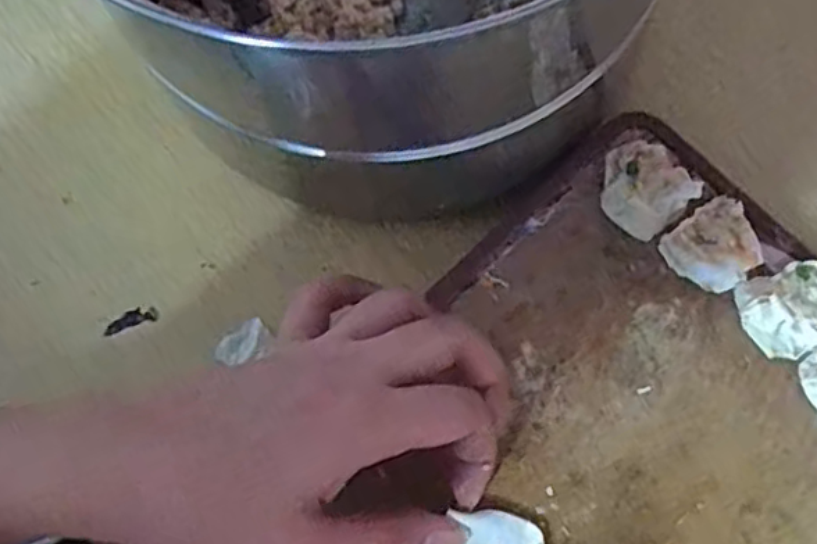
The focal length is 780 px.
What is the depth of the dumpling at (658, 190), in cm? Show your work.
Edges: (607, 153), (678, 220)
Physical span ≈ 4.1 cm
Apparent span = √((678 − 607)² + (220 − 153)²) = 98 px
Distance from the camera = focal length × physical span ÷ apparent span = 780 × 4.1 ÷ 98 = 32.6 cm
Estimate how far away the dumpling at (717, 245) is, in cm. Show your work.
Edges: (667, 266), (743, 204)
Physical span ≈ 4.0 cm
Apparent span = √((743 − 667)² + (266 − 204)²) = 98 px
Distance from the camera = focal length × physical span ÷ apparent span = 780 × 4.0 ÷ 98 = 31.8 cm
